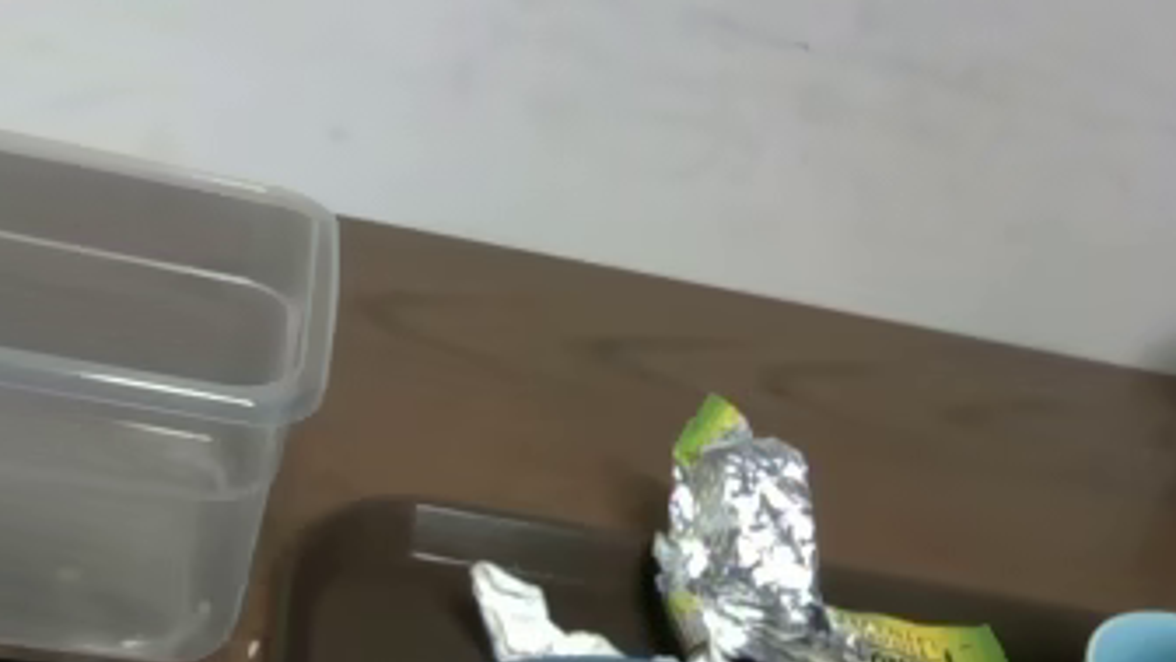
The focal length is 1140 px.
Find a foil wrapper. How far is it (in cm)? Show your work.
Pixel: (740, 562)
Edges: (658, 577), (812, 533)
Apparent span = √((812 − 658)² + (577 − 533)²) = 160 px
Real span ≈ 5.2 cm
Depth = focal length × real span / apparent span = 1140 × 5.2 / 160 = 37.0 cm
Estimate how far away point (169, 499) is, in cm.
28.6
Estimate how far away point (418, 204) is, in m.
0.614
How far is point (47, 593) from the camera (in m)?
0.304
